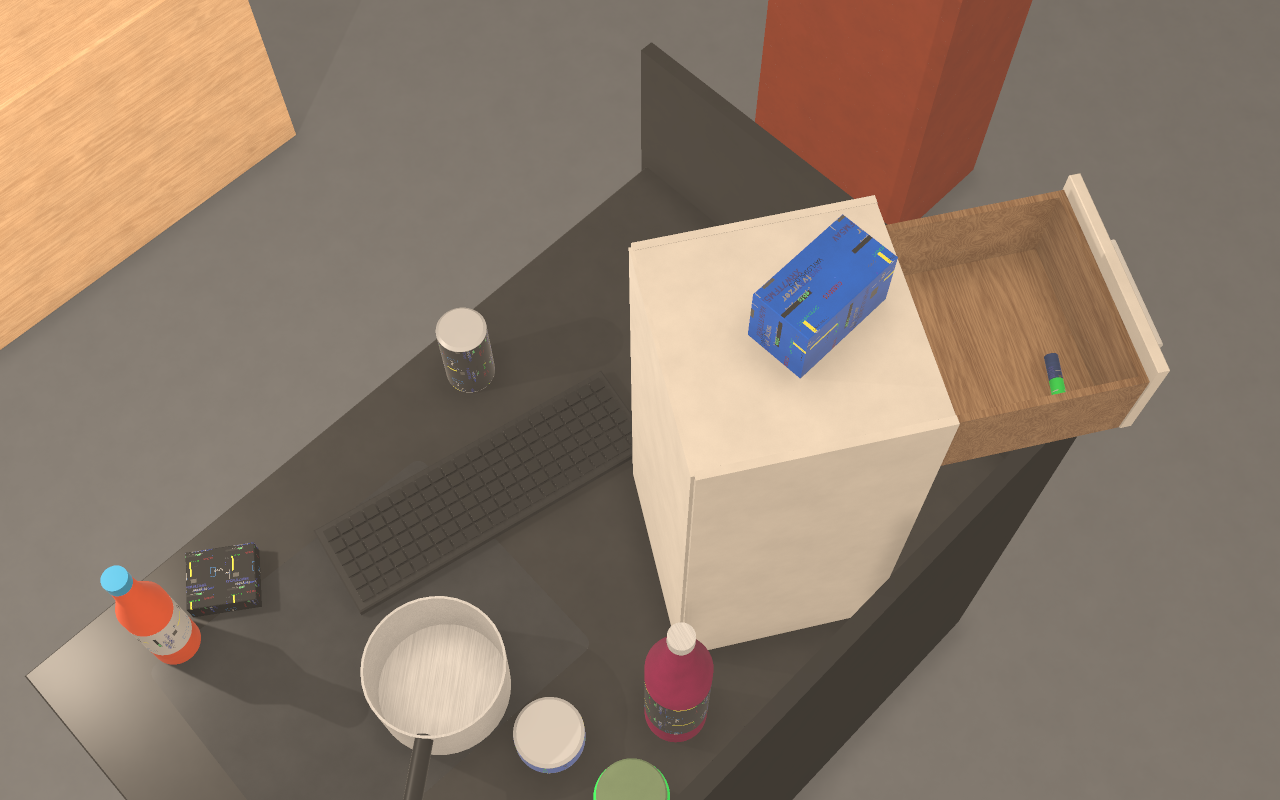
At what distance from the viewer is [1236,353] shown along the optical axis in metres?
2.62

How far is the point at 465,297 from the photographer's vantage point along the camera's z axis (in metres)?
2.68

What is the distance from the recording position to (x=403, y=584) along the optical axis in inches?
69.54

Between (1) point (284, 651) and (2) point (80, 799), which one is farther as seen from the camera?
(2) point (80, 799)

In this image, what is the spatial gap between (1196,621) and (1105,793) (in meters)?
0.35

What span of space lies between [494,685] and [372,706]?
0.17 metres

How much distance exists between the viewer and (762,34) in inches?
116.94

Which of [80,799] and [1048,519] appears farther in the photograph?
[1048,519]

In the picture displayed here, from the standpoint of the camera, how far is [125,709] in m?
1.71

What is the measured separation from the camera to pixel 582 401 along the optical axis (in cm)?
188.2

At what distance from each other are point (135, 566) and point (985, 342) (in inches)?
63.38

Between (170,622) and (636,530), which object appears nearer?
(170,622)

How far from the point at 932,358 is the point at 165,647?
97.6 cm

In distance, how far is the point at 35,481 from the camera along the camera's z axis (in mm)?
2509

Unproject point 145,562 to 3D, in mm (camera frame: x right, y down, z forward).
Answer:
(-860, 282, 2439)

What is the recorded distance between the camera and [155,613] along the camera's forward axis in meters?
1.61

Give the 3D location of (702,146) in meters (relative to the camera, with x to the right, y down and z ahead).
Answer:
(0.085, -0.344, 1.906)
